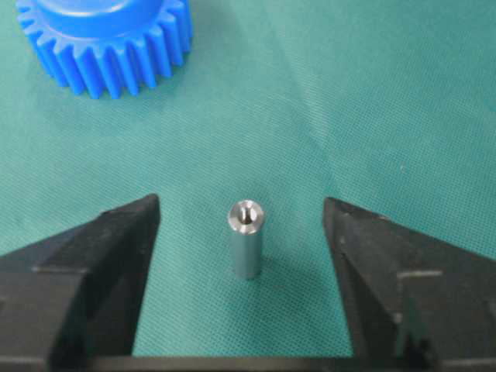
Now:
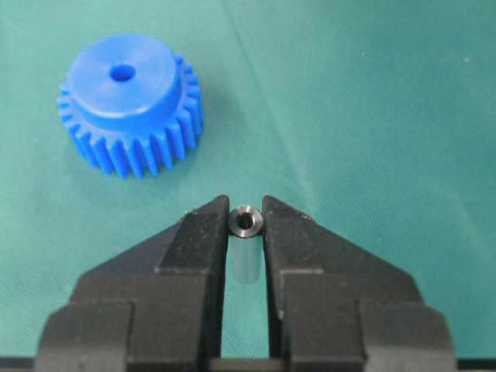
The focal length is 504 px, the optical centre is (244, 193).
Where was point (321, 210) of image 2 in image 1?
[332, 134]
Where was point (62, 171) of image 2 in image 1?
[25, 91]
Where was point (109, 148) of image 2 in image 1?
[77, 57]
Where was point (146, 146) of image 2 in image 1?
[121, 55]
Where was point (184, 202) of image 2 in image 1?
[168, 126]
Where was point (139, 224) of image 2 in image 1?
[116, 150]
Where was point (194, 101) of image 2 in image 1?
[180, 4]
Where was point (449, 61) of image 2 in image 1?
out of view
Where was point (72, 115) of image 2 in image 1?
[34, 20]
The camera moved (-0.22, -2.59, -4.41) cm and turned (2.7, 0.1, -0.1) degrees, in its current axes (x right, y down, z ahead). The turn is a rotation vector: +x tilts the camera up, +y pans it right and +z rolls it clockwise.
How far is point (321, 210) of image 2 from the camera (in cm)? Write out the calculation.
Same point in image 1: (332, 134)
Lens distortion: small
Corrected for the turn = (332, 134) rotated by (-2.7, -0.1, 0.1) degrees = (331, 158)
Parallax in y = 158 - 210 = -52 px
Pixels from centre = 158 - 193 = -35 px
Depth = (focal length × move down - pixels from centre × move ahead) / parallax = (504 × (-2.59) - (-35) × (-4.41)) / (-52) = (-1305.36 - 154.35) / (-52) = -1459.71 / (-52) = 28.1 cm
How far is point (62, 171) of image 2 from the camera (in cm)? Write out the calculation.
Same point in image 1: (25, 91)
Lens distortion: small
Corrected for the turn = (25, 91) rotated by (-2.7, -0.1, 0.1) degrees = (26, 115)
Parallax in y = 115 - 171 = -56 px
Pixels from centre = 115 - 193 = -78 px
Depth = (focal length × move down - pixels from centre × move ahead) / parallax = (504 × (-2.59) - (-78) × (-4.41)) / (-56) = (-1305.36 - 343.98) / (-56) = -1649.34 / (-56) = 29.5 cm
